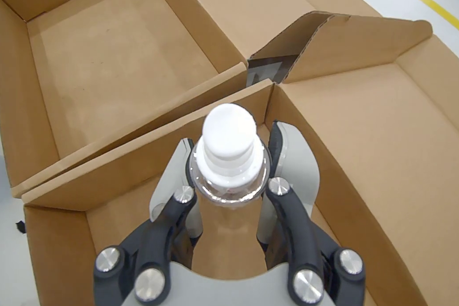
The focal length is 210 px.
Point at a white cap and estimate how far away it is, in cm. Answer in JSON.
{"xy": [229, 152], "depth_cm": 7.4}
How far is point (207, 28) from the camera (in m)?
0.220
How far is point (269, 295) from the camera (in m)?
0.056
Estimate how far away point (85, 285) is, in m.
0.160
